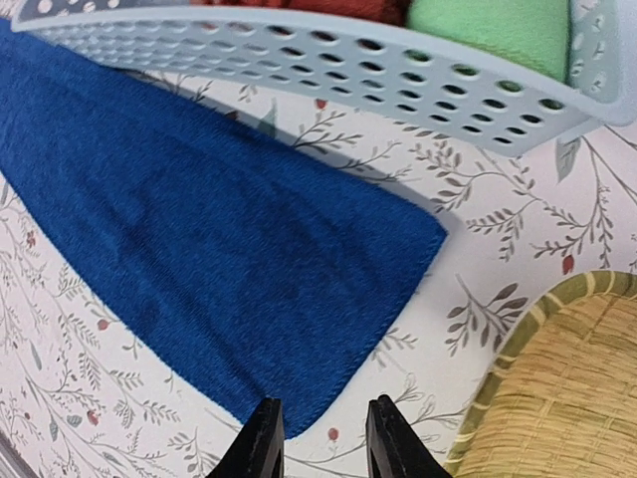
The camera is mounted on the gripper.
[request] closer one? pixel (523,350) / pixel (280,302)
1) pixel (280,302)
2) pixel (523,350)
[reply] 2
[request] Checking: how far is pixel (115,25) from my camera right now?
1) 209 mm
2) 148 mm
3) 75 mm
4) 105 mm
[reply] 4
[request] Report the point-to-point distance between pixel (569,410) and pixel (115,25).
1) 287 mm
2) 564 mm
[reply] 1
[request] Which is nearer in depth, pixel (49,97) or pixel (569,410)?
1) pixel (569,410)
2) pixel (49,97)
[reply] 1
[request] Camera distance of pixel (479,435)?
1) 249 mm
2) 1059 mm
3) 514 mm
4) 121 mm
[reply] 4
